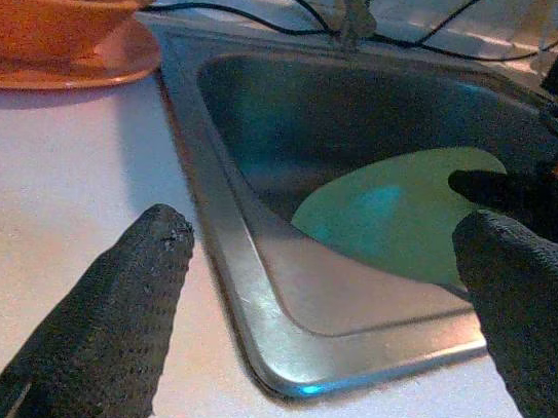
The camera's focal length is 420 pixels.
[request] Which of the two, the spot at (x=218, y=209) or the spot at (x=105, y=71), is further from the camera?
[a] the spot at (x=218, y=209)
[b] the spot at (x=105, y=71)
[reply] [b] the spot at (x=105, y=71)
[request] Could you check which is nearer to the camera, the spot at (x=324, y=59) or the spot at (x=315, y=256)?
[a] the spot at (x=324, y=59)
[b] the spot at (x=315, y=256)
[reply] [b] the spot at (x=315, y=256)
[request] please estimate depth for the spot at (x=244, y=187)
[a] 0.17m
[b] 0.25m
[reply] [b] 0.25m
